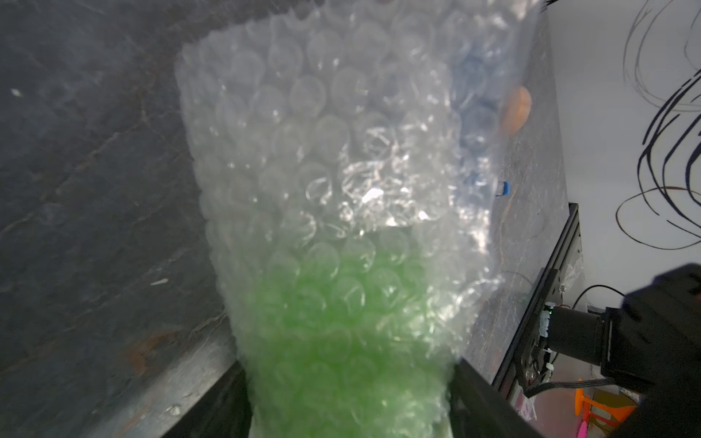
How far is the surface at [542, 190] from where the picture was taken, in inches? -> Close to 15.6 in.
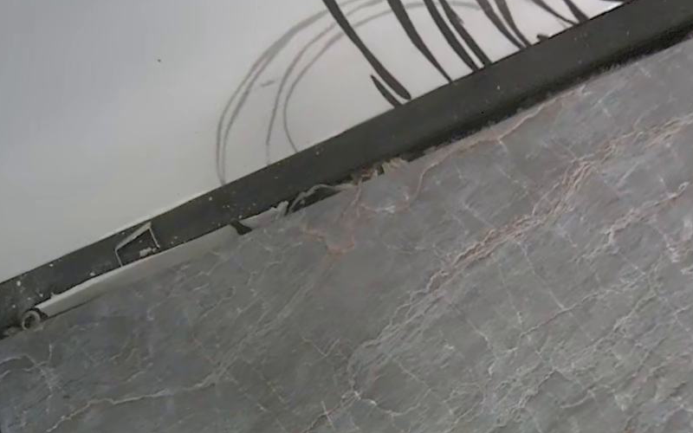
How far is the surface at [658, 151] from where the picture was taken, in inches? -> Close to 8.9 in.
